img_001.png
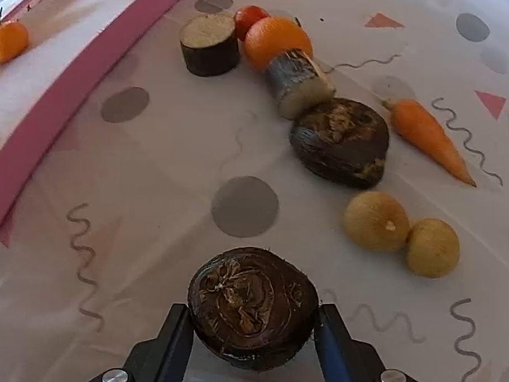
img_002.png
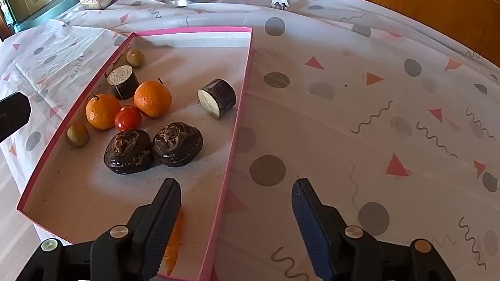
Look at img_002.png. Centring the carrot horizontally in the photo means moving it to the right.
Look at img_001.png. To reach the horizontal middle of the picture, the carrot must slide left.
